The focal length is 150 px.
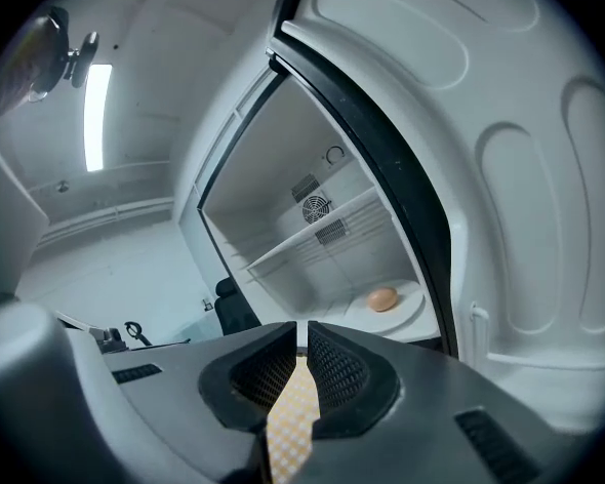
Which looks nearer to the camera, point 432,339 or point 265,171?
point 432,339

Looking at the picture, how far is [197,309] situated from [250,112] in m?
2.889

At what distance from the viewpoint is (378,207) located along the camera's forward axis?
1.130 feet

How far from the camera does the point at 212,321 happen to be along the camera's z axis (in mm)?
1861

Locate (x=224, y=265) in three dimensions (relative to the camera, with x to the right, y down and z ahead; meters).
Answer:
(-0.209, 0.061, 0.384)

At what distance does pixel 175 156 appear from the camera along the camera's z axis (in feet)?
6.236

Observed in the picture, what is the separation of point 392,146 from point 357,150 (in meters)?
0.038

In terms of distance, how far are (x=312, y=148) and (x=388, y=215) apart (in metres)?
0.247

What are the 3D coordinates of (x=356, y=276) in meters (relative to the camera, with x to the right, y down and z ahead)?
(0.153, 0.097, 0.421)

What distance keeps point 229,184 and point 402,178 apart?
0.351 metres

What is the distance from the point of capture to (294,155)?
1.168 ft

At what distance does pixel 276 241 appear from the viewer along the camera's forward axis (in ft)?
1.704

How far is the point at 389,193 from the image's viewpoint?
0.116 metres

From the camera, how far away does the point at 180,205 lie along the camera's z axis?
213.2 cm

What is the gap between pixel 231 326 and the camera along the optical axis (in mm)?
1120

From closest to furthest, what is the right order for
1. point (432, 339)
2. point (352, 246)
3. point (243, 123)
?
point (432, 339) < point (243, 123) < point (352, 246)

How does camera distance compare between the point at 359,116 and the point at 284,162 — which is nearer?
the point at 359,116

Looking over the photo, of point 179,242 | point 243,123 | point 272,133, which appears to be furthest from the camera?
point 179,242

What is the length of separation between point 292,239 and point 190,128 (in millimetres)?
2516

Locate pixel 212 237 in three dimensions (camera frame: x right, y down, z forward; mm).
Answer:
(-239, -14, 380)

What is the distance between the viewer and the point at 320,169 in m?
0.394

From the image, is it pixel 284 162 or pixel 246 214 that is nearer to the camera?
pixel 284 162

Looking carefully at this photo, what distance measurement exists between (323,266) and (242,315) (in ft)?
3.249
